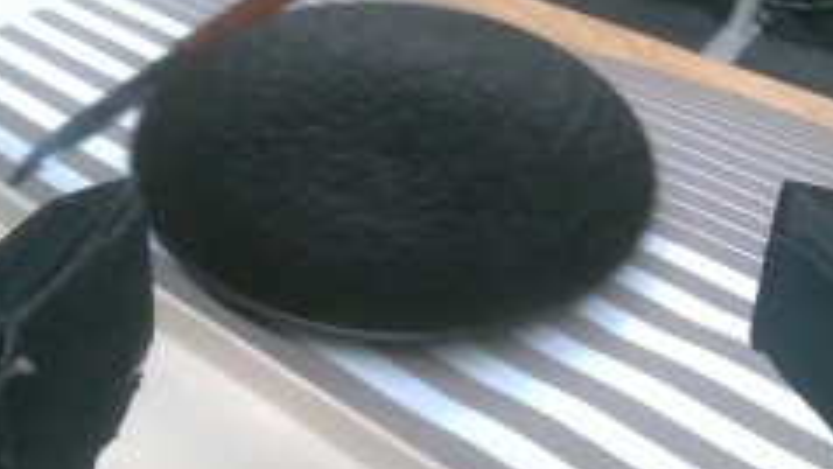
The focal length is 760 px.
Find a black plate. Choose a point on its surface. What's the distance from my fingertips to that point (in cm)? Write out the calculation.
Where the fingertips would meet: at (436, 225), depth: about 11.2 cm
Black plate: at (397, 159), depth: about 31.9 cm
Ahead = object depth - fingertip depth = 31.9 - 11.2 = 20.7 cm
Right of the fingertips: about 0.0 cm
Down from the fingertips: about -1.6 cm
Distance = sqrt(ahead^2 + right^2 + down^2) = sqrt(20.7^2 + 0.0^2 + (-1.6)^2) = 20.8 cm
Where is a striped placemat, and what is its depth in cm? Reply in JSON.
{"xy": [610, 414], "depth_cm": 24.2}
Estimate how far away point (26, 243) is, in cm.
7.6
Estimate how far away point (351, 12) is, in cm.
38.1
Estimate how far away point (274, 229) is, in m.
0.283
